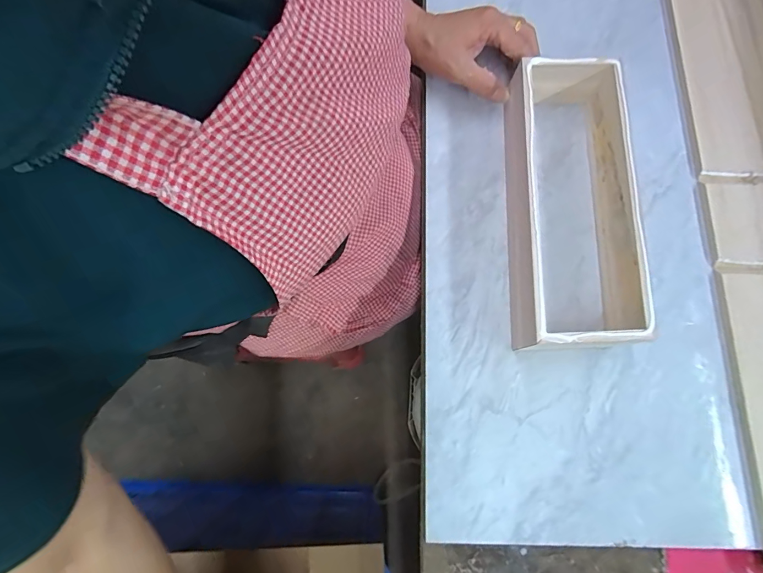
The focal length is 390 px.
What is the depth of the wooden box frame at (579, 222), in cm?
37.8
